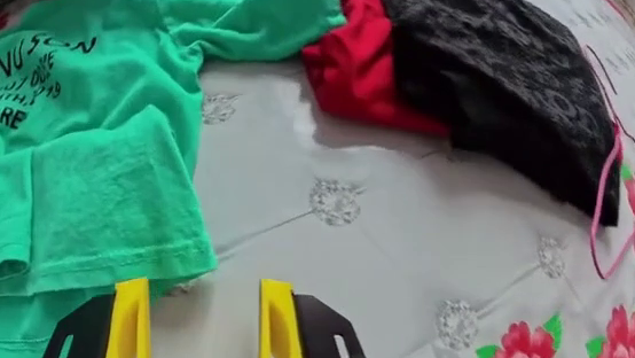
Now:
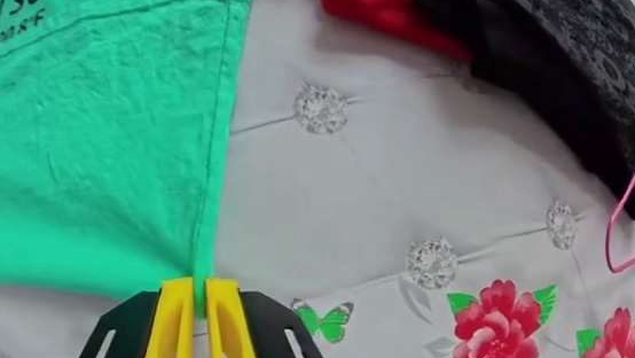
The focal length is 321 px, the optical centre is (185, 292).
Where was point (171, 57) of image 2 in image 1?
[185, 162]
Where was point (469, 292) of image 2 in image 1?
[492, 342]
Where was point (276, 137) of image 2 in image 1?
[298, 233]
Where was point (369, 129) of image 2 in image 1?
[380, 214]
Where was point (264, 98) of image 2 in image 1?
[280, 197]
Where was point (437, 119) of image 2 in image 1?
[433, 194]
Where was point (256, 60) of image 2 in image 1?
[267, 161]
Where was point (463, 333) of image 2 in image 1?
out of view
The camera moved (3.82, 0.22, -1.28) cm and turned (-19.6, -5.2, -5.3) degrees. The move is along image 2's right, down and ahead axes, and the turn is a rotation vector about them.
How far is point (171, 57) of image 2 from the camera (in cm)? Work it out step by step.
Same point in image 1: (185, 162)
Lens distortion: too large to triangulate
Depth by eye ≈ 18.0 cm
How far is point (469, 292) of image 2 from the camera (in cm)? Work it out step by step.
Same point in image 1: (492, 342)
Lens distortion: too large to triangulate
Depth by eye ≈ 14.7 cm
